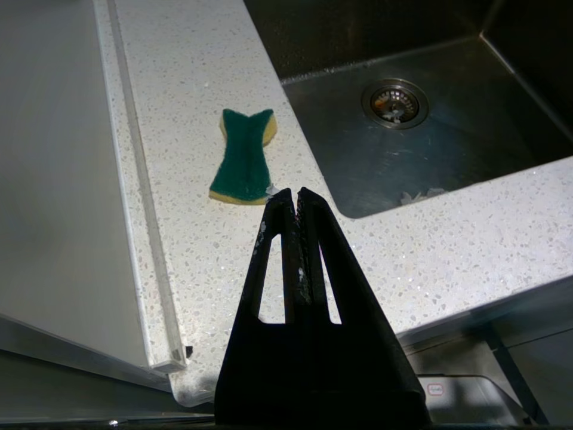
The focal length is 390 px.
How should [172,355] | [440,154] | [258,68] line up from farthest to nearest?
[440,154]
[258,68]
[172,355]

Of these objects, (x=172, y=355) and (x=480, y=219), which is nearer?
(x=172, y=355)

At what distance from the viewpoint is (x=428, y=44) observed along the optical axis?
0.781 m

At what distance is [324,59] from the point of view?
0.712 metres

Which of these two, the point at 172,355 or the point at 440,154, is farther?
the point at 440,154

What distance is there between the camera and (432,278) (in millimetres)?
326

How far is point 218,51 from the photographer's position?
449 millimetres

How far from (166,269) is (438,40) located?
722 millimetres

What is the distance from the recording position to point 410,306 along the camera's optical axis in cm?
31.3

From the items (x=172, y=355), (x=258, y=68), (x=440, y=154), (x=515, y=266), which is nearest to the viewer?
(x=172, y=355)

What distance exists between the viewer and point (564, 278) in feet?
1.095

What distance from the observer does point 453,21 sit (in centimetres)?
75.8

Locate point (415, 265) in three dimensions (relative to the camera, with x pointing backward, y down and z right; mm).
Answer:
(-331, 42, 106)

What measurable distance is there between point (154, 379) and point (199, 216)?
0.143 m

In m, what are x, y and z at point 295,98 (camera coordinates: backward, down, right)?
(-0.710, -0.211, 0.014)

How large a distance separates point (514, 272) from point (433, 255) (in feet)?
0.219

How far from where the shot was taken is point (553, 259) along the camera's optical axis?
0.340 metres

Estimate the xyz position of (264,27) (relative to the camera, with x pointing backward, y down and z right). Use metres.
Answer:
(-0.620, -0.299, -0.037)

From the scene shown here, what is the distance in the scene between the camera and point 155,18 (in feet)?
1.539

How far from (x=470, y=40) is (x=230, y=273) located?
745 millimetres

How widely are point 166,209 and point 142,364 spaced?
0.496 feet

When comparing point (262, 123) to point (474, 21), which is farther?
point (474, 21)

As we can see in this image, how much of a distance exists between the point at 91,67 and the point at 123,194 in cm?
11.7
